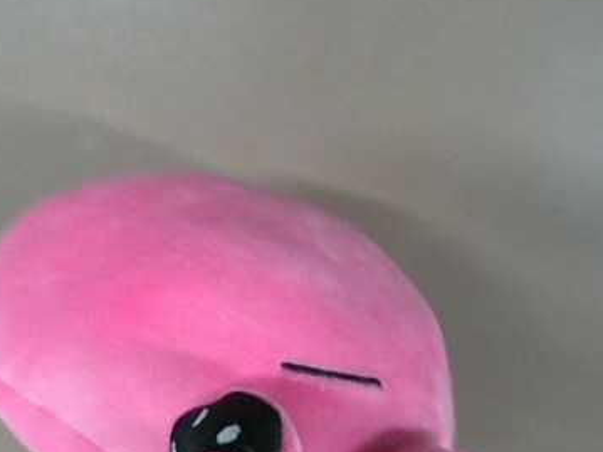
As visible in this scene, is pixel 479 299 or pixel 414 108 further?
pixel 479 299

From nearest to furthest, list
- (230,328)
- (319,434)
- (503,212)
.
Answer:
(319,434), (230,328), (503,212)

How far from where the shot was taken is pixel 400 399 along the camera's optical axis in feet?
0.649

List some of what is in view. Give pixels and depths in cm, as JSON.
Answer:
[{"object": "toy", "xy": [204, 315], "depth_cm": 22.0}]

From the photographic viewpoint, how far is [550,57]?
0.378 meters

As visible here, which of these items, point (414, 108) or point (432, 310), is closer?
point (414, 108)

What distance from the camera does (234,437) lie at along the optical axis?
146 mm

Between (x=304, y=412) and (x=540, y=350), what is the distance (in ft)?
0.924

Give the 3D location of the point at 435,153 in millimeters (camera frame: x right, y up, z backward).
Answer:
(78, 41, -390)

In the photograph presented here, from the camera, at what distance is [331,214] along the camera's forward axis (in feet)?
1.305

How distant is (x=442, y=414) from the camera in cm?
20.2

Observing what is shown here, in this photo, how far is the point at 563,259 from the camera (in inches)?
15.96

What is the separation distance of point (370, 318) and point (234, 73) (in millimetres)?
182

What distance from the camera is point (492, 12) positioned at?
0.372 meters

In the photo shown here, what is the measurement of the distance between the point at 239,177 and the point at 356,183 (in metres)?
0.070

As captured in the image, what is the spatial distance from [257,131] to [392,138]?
78mm

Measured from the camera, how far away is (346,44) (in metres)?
0.376

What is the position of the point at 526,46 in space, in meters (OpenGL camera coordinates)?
(0.123, 0.098, -0.376)
